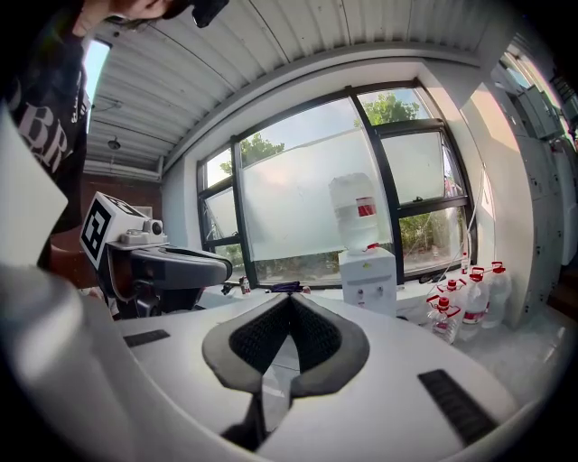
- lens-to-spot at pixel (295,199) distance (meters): 1.49
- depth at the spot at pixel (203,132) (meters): 1.59
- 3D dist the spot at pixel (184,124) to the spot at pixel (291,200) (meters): 2.09
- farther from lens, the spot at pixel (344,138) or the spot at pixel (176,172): spot at pixel (176,172)
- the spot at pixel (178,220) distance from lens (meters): 1.97
